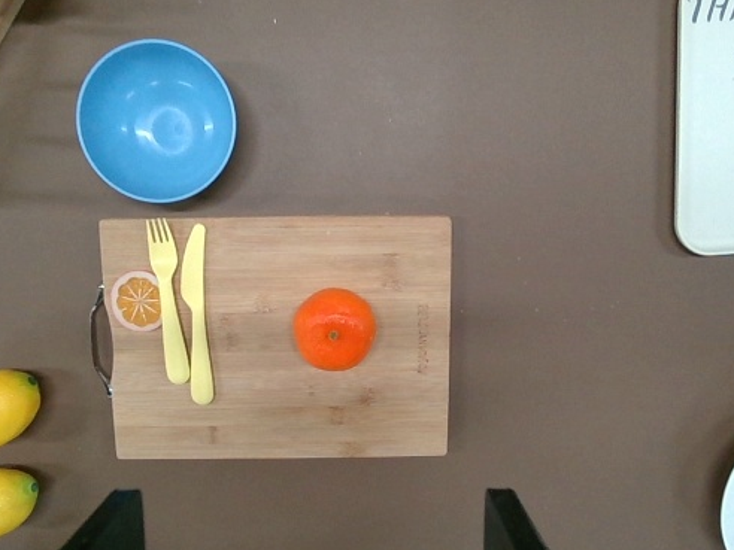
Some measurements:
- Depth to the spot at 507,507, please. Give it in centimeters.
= 13.5
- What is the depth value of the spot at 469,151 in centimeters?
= 54.9
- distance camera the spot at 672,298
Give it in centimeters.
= 57.6
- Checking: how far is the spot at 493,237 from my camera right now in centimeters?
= 56.1
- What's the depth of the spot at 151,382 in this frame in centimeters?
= 55.5
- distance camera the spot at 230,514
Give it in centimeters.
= 58.8
